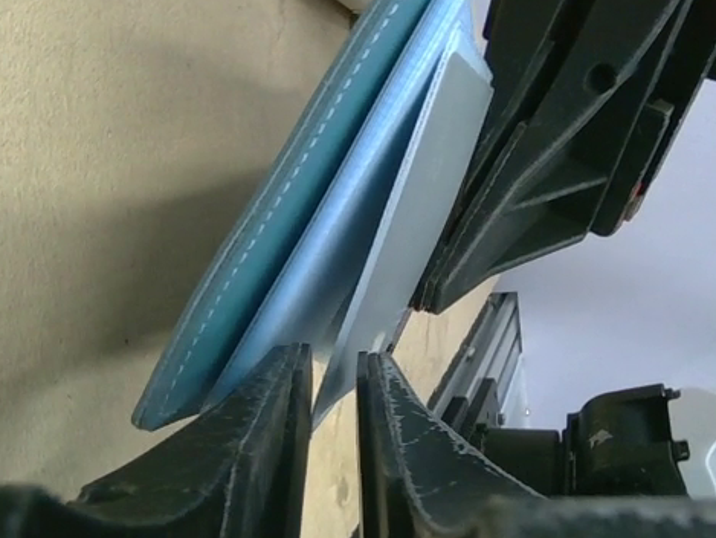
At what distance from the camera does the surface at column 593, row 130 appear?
21.2 cm
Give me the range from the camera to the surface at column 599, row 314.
72.4 cm
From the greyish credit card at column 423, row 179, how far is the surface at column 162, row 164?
8.0 cm
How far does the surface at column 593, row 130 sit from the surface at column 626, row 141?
1.1 cm
